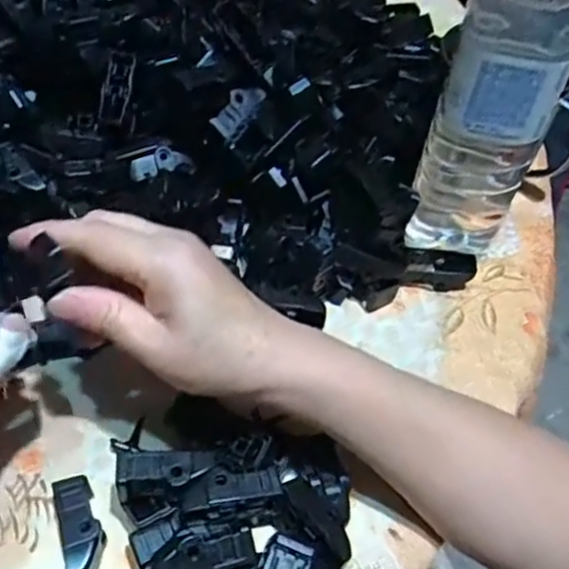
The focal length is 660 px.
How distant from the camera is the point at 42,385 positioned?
0.37 m

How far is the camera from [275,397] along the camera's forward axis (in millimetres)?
287

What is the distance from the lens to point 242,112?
1.485 ft

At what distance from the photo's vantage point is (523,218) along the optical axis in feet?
1.66

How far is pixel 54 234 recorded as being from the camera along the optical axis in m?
0.28

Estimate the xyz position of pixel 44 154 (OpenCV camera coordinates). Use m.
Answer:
(-0.156, -0.083, 0.431)

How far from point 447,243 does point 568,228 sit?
1316 millimetres

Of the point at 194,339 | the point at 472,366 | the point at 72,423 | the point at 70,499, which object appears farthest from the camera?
the point at 472,366

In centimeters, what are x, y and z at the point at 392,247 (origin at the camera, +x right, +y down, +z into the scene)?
(6.8, -2.2, 42.5)

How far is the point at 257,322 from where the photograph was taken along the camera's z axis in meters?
0.29

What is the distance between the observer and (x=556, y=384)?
1353 mm

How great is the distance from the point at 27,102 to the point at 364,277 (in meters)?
0.24

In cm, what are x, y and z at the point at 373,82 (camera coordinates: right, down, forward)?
(6.3, -14.3, 49.0)

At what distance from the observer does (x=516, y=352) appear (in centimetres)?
41.3

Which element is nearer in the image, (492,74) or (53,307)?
(53,307)

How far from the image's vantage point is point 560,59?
35.4 centimetres

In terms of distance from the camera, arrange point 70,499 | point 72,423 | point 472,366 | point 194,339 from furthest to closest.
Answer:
point 472,366 > point 72,423 > point 70,499 > point 194,339

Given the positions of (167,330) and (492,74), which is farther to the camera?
(492,74)

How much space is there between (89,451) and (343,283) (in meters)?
0.18

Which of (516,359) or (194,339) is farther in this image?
(516,359)

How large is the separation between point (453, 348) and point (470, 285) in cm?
5.8

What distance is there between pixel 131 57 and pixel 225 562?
0.32 m

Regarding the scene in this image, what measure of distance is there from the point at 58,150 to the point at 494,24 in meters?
0.27
